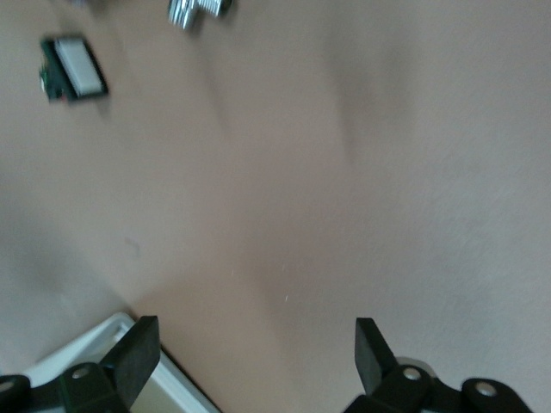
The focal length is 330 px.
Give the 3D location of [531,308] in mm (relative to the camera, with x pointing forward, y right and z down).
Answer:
(239, 183, 71)

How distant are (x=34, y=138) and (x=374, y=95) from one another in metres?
0.34

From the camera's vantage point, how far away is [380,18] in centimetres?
19.7

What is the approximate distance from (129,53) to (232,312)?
10.25 inches

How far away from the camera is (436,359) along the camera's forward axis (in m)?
0.29

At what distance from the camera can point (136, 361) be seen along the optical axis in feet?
0.41

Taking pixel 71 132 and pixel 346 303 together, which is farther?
pixel 71 132

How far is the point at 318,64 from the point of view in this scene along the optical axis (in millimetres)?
219

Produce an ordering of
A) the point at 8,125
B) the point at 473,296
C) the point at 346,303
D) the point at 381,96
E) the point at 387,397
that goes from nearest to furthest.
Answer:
the point at 387,397, the point at 381,96, the point at 473,296, the point at 346,303, the point at 8,125

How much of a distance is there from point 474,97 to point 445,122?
0.02 metres

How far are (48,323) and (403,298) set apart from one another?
525 millimetres

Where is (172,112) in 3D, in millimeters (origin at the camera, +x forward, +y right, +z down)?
(273, -87, -80)

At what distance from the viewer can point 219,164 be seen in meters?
0.28

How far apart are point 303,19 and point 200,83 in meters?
0.09

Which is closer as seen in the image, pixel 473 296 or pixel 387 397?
pixel 387 397

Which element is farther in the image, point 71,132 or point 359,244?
point 71,132

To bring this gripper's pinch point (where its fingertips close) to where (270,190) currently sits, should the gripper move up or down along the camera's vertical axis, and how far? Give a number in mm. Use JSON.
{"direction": "up", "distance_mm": 78}

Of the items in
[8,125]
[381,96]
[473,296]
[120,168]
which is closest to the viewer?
[381,96]

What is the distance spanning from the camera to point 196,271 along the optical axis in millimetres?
346

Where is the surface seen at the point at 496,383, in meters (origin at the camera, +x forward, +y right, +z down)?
(0.097, 0.064, 0.051)

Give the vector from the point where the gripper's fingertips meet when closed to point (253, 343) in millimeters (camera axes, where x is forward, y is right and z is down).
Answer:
(200, -17, 84)

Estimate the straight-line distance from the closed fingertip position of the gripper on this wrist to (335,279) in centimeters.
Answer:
13.7

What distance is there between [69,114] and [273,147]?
8.15 inches

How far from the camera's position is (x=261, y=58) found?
0.23m

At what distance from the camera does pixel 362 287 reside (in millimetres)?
282

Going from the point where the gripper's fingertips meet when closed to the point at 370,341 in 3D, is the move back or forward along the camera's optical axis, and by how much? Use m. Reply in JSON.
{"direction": "back", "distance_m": 0.036}

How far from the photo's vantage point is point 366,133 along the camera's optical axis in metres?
0.23
